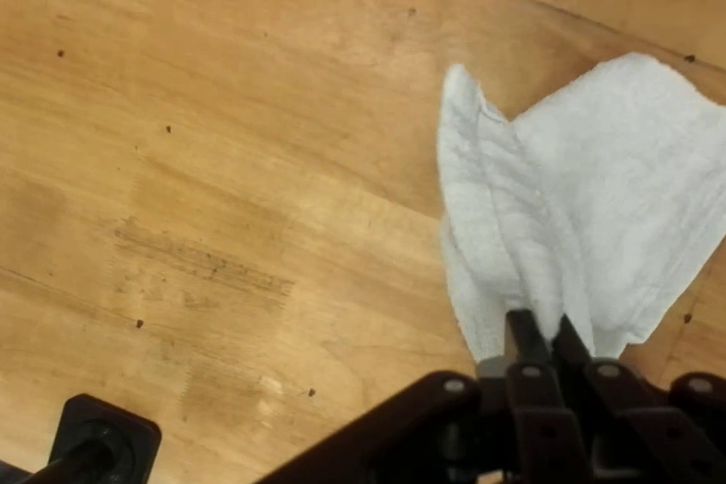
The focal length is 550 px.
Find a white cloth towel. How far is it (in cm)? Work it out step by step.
Position in the image: (598, 188)
Opposite edges: (609, 60), (624, 347)
Size in pixels = √((624 − 609)² + (347 − 60)²) = 287 px
True size ≈ 18.8 cm
Depth = focal length × true size / size in pixels = 550 × 18.8 / 287 = 36.0 cm
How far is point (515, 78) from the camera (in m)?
0.362
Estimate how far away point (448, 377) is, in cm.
12.2
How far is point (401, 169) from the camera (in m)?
0.377
